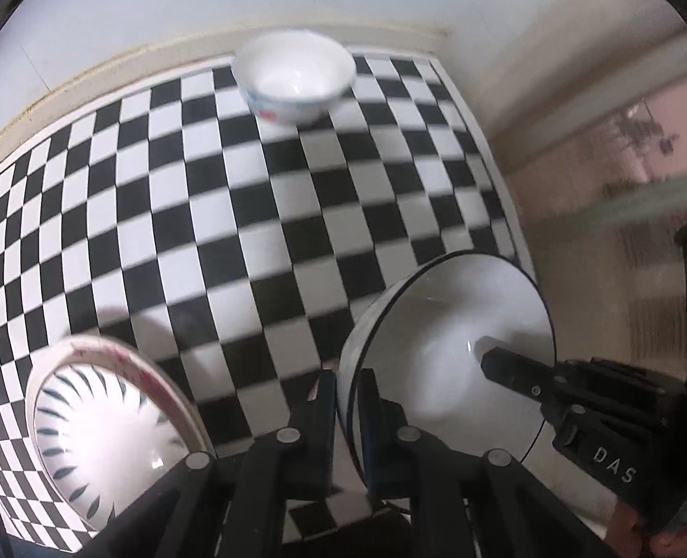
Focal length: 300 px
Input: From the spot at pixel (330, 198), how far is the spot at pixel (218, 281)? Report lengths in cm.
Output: 15.0
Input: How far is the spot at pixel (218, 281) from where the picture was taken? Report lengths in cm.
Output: 27.5
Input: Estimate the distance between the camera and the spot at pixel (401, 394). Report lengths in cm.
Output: 15.9
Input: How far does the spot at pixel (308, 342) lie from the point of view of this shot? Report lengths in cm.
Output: 29.1
